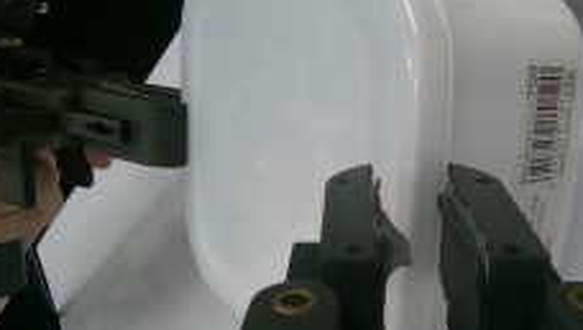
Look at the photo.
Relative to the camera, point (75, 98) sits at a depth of 223 millimetres.
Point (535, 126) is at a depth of 127 millimetres.
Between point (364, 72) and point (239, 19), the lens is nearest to point (364, 72).
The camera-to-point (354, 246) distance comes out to 78 millimetres.
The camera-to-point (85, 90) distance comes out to 225 millimetres.
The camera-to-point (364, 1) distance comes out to 114 millimetres.
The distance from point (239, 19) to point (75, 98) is 79 millimetres.
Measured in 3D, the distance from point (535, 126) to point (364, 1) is 51 millimetres.
